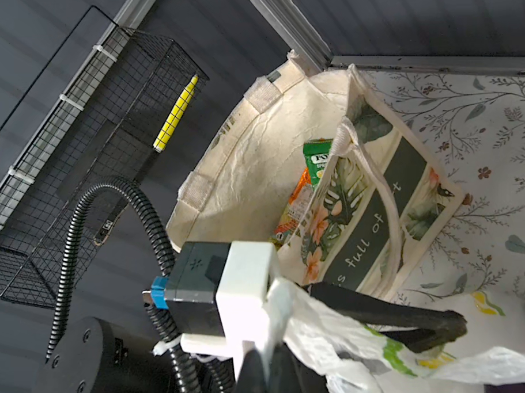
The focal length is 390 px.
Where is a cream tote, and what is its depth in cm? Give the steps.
Position in the image: (252, 173)
Edge pixels: (222, 126), (416, 265)
Apparent size = √((416 - 222)² + (265 - 126)²) = 239 px
Physical size ≈ 30.5 cm
Depth = focal length × physical size / apparent size = 390 × 30.5 / 239 = 49.8 cm
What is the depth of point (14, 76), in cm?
56.0
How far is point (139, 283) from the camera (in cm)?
73.5
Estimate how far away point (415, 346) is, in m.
0.21
